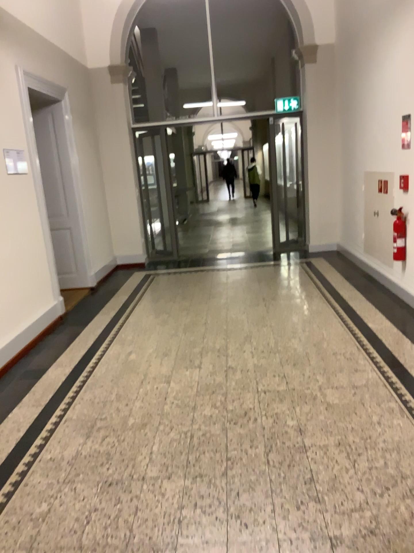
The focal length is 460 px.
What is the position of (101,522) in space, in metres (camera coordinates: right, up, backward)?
(-0.44, -1.07, -1.97)

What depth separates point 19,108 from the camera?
14.0 ft

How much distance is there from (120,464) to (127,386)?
88cm

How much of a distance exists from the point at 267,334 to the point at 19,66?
3388 mm

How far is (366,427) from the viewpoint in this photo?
247cm

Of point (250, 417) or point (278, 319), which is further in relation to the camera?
point (278, 319)

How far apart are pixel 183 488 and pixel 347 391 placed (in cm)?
126

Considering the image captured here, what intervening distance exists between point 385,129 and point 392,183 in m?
0.55

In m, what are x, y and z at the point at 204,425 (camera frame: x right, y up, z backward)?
(-0.01, -0.89, -2.67)

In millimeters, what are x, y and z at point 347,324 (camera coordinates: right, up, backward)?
(1253, -475, -4109)

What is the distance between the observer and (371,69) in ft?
16.0

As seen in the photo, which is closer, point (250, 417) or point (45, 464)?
point (45, 464)

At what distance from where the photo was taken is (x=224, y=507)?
2.00 m

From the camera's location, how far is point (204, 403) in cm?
291

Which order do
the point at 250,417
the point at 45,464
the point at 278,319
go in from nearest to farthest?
the point at 45,464, the point at 250,417, the point at 278,319

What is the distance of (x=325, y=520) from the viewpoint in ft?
6.13

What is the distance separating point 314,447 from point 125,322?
2.67 meters

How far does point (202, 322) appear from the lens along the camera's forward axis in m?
4.51

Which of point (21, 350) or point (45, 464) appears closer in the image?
point (45, 464)

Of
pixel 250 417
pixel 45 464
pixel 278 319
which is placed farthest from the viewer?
pixel 278 319

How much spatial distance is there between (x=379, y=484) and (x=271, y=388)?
1.03 metres

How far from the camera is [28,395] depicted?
319 centimetres

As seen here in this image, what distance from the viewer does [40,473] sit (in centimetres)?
235
